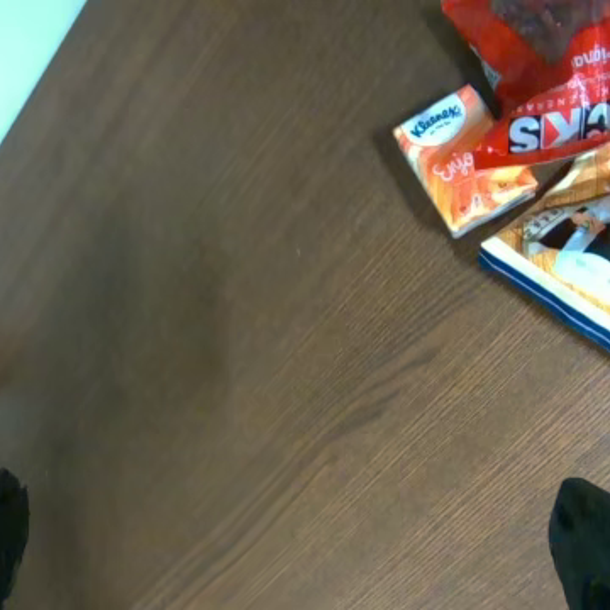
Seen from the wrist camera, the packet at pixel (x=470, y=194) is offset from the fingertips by 4 inches to the right.
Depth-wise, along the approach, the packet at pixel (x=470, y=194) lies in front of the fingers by 9 inches.
